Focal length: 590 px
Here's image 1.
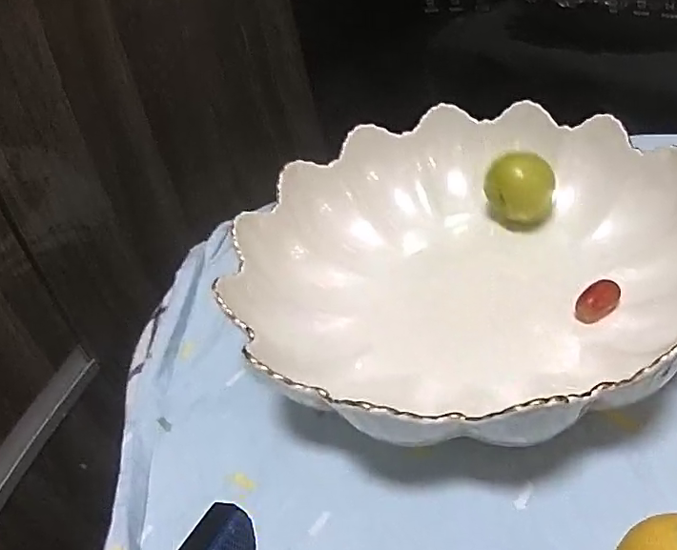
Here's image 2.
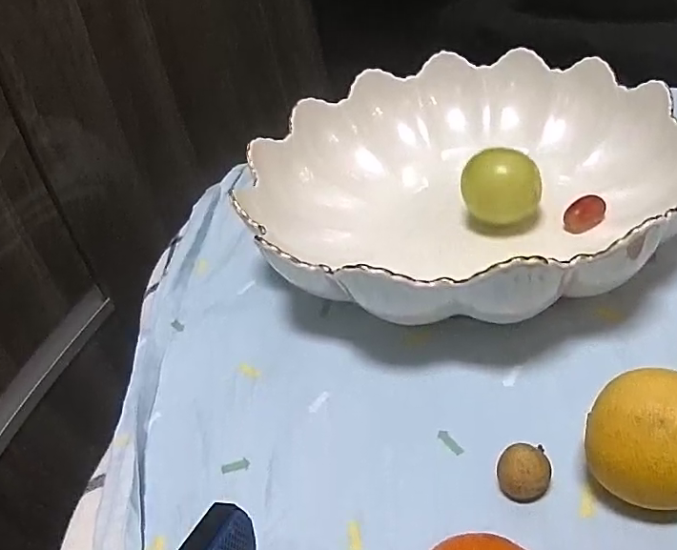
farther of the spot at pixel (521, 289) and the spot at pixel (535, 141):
The spot at pixel (535, 141)
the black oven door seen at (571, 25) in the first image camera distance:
20.2 in
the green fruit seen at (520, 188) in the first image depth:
14.3 in
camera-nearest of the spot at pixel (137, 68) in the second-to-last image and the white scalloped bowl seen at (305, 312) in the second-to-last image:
The white scalloped bowl seen at (305, 312) in the second-to-last image
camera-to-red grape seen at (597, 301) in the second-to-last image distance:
11.7 in
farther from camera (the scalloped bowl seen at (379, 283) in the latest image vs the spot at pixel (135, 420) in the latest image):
The spot at pixel (135, 420) in the latest image
